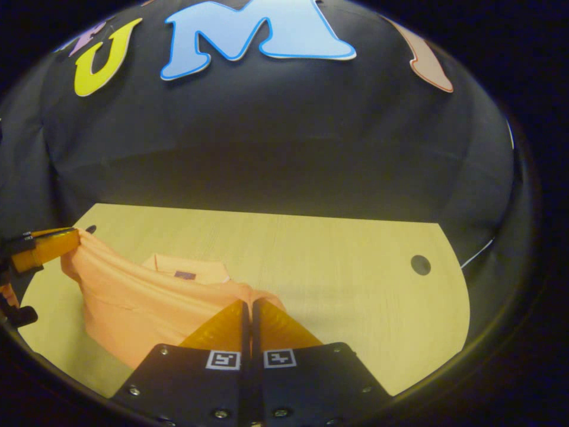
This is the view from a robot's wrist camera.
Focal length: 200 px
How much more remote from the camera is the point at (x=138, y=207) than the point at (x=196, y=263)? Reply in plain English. by 5.4 in
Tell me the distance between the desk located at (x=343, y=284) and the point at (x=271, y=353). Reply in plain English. Looks like 9.2 in.
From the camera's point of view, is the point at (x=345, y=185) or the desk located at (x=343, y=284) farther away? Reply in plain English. The point at (x=345, y=185) is more distant.
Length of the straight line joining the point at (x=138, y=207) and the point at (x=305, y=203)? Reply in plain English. Around 17.8 in.
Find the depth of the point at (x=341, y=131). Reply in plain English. Depth: 11.4 in.
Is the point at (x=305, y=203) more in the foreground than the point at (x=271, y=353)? no
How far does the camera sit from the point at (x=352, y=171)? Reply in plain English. About 13.3 in.
